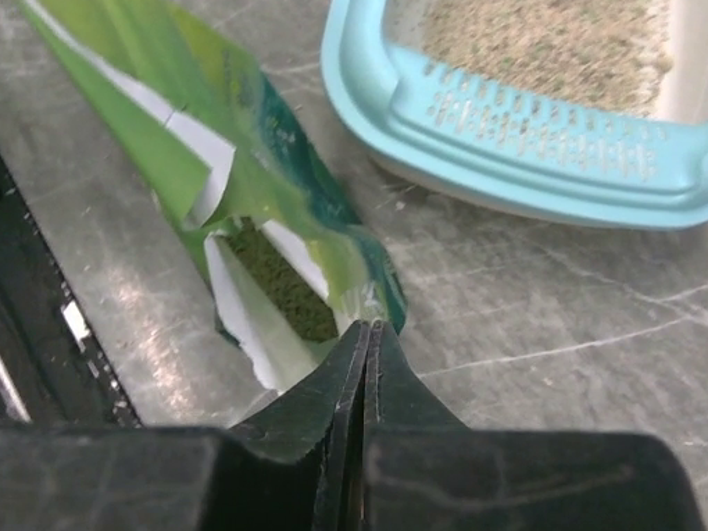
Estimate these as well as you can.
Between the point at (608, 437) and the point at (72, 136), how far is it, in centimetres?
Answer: 50 centimetres
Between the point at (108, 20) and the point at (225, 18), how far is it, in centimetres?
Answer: 35 centimetres
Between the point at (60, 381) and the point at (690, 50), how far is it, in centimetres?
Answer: 60 centimetres
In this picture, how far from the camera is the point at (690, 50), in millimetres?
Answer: 479 millimetres
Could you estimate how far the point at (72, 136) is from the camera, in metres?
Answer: 0.46 metres
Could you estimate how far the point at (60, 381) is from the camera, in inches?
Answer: 16 inches
